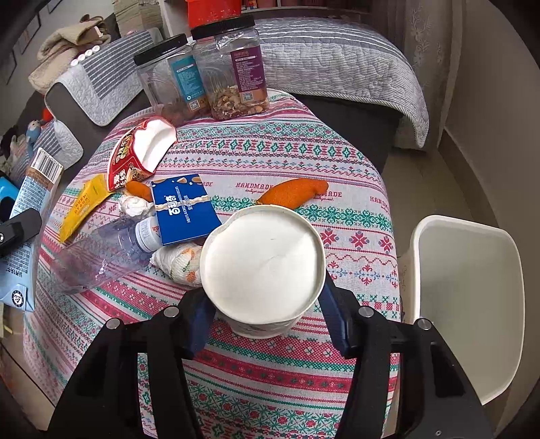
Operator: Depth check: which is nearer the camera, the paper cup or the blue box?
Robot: The nearer one is the paper cup.
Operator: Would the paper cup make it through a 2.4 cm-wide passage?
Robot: no
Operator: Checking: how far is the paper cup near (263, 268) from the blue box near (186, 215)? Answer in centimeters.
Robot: Just about 11.6 cm.
